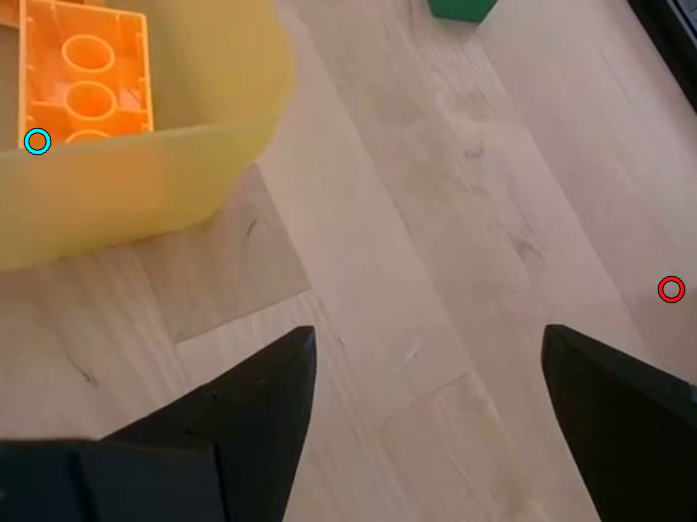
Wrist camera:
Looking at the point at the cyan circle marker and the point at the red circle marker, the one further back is the point at the red circle marker.
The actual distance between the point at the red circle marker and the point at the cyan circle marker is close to 27 cm.
